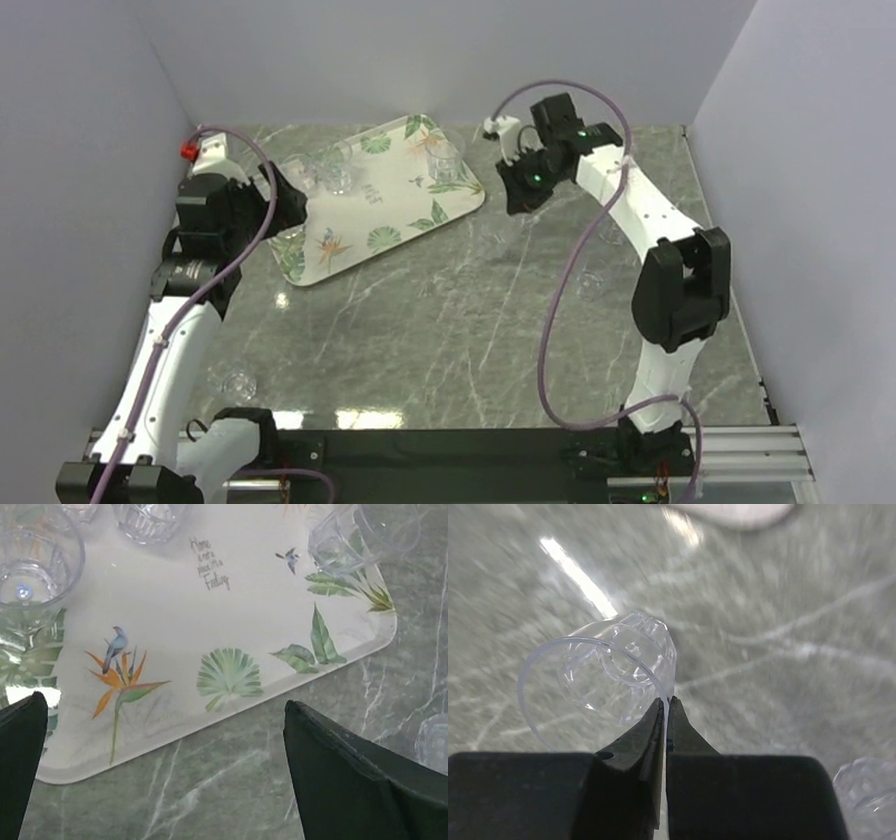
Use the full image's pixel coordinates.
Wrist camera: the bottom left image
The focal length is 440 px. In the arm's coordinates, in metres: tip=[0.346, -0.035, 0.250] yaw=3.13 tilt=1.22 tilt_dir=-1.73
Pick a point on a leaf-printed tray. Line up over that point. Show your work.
Leaf-printed tray: at (194, 627)
Going straight down, the gripper lands at: (68, 757)
Error right in the picture ≈ 0.108 m
Error up in the picture ≈ 0.127 m
Picture right, in the arm's axes = (cos(yaw), sin(yaw)) = (cos(3.13), sin(3.13)) = (-1.000, 0.012)
Picture up, in the arm's axes = (-sin(yaw), cos(yaw)) = (-0.012, -1.000)
Move = error right × picture right + error up × picture up = 0.108 × (-1.000, 0.012) + 0.127 × (-0.012, -1.000) = (-0.110, -0.126) m
Target = tip + move = (0.346, -0.035) + (-0.110, -0.126) = (0.236, -0.161) m
Length of the move = √((-0.110)² + (-0.126)²) = 0.167 m
Lined up to begin with (within 0.02 m)? 0.167 ≥ 0.02, so no
